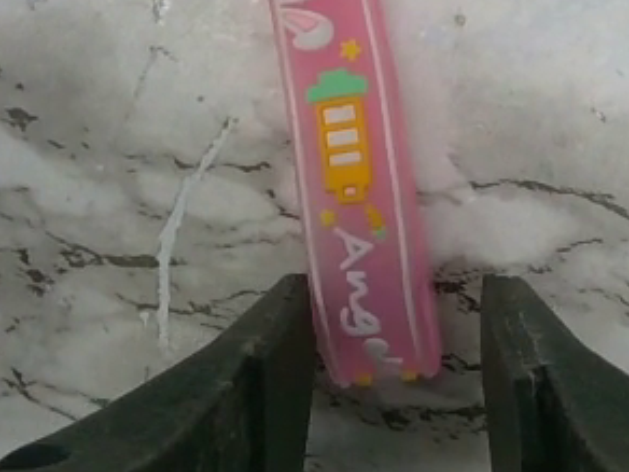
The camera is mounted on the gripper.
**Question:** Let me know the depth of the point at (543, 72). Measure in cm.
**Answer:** 14.8 cm.

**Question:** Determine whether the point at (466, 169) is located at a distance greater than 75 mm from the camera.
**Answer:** Yes.

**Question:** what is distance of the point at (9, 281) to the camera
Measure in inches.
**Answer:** 6.3 in.

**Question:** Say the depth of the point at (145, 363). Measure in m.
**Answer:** 0.161 m.

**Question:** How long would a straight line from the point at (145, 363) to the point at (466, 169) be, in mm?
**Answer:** 68 mm.

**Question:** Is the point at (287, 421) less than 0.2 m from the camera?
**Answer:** Yes.

